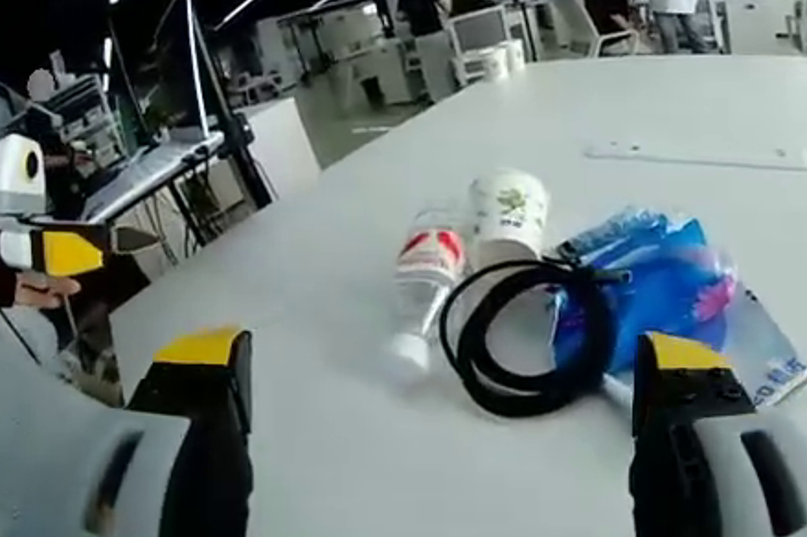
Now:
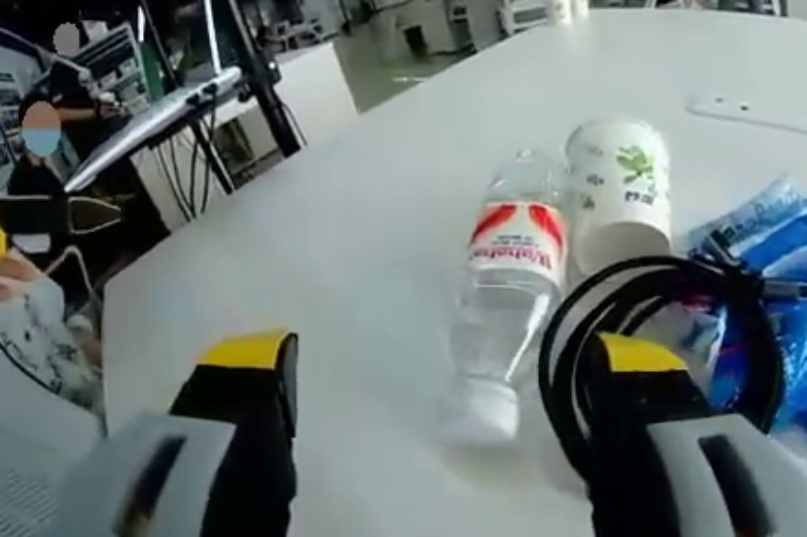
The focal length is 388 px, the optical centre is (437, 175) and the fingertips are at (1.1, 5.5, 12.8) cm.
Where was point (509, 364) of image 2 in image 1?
[423, 326]
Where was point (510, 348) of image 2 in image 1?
[423, 318]
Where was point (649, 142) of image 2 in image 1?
[527, 185]
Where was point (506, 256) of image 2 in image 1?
[418, 263]
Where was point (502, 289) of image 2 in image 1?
[417, 283]
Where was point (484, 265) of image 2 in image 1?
[403, 269]
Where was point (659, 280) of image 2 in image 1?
[521, 275]
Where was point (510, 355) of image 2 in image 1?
[423, 322]
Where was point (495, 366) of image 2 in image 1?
[413, 329]
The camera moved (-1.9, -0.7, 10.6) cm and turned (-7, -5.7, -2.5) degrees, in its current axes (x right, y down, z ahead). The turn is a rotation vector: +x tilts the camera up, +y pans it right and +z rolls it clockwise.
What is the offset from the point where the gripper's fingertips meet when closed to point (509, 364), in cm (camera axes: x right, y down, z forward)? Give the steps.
Match in image 1: (423, 326)
Lens distortion: noticeable, but triangulation still works here
Corrected for the turn = (423, 326) rotated by (7, 5.7, 2.5) degrees = (456, 274)
Disparity in y = 274 - 364 = -90 px
Pixels from centre = 274 - 175 = 99 px
Depth = (focal length · move down - pixels from centre · move ahead) / disparity = (388 · (-0.7) - 99 · 10.6) / (-90) = (-271.6 - 1049.4) / (-90) = -1321 / (-90) = 14.7 cm
Right of the camera ≈ 3.0 cm
Down from the camera ≈ 7.9 cm
Offset = (right, down, depth) - fingertips = (3.0, 7.9, 14.7) - (1.1, 5.5, 12.8) = (1.9, 2.4, 1.9) cm
Would closing now pinch that exact spot? no
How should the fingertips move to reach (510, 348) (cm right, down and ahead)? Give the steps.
Match in image 1: (423, 318)
Lens distortion: noticeable, but triangulation still works here
Corrected for the turn = (423, 318) rotated by (7, 5.7, 2.5) degrees = (456, 266)
Disparity in y = 266 - 348 = -82 px
Pixels from centre = 266 - 175 = 91 px
Depth = (focal length · move down - pixels from centre · move ahead) / disparity = (388 · (-0.7) - 91 · 10.6) / (-82) = (-271.6 - 964.6) / (-82) = -1236.2 / (-82) = 15.1 cm
Right of the camera ≈ 3.1 cm
Down from the camera ≈ 7.4 cm
Offset = (right, down, depth) - fingertips = (3.1, 7.4, 15.1) - (1.1, 5.5, 12.8) = (2.0, 1.9, 2.3) cm
Would closing now pinch that exact spot? no
